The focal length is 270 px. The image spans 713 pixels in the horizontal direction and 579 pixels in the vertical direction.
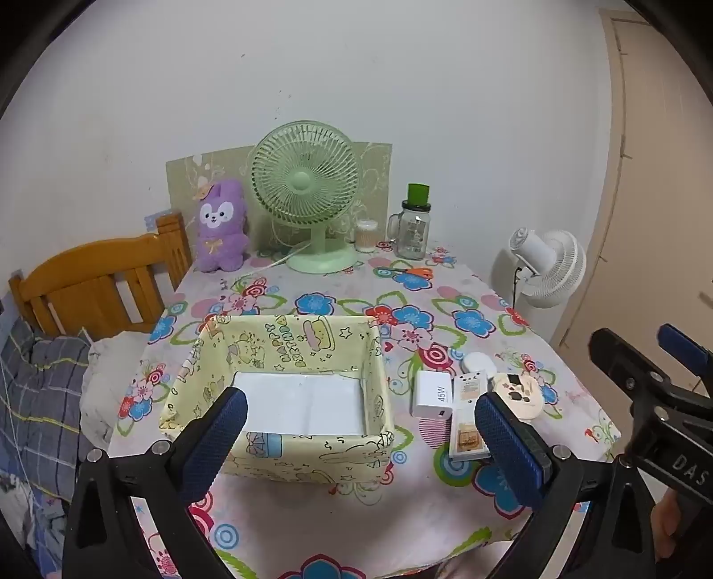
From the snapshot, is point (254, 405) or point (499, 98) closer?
point (254, 405)

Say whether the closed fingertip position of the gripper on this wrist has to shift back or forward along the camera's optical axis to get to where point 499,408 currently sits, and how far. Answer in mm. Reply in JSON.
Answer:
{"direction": "back", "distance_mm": 41}

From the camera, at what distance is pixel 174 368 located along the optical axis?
341 mm

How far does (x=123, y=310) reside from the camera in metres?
0.647

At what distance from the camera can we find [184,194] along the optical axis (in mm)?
557

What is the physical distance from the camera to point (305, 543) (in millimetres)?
179

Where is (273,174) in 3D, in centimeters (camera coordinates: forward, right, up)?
(43.3, -15.4, 24.7)

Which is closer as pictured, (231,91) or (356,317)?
(356,317)

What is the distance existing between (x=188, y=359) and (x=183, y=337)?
0.697 feet

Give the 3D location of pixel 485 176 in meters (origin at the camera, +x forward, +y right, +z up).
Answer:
(0.721, 0.397, 0.424)

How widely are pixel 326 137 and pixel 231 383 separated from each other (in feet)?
1.377

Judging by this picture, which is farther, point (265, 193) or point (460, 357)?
point (265, 193)

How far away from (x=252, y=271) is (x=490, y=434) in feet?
1.985

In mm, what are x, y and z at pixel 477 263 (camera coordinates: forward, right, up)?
(906, 422, 172)

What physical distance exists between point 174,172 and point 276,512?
0.745 m

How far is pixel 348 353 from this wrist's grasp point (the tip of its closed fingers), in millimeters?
191

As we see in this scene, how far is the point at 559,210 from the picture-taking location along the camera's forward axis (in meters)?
0.846

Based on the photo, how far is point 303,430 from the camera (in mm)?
278

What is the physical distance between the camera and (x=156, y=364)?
13.46 inches

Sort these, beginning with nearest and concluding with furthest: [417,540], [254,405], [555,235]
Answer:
[417,540], [254,405], [555,235]

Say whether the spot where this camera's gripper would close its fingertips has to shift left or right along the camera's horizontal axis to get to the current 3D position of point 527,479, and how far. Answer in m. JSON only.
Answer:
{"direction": "right", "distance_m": 0.051}

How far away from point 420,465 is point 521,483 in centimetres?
22.1

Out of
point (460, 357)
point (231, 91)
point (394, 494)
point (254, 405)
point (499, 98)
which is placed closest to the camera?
point (394, 494)

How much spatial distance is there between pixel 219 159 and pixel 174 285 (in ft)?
1.186

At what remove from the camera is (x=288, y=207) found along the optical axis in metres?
0.473

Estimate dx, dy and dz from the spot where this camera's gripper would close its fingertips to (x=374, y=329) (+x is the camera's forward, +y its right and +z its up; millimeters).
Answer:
(156, 17, 16)

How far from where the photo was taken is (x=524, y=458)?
0.064 meters
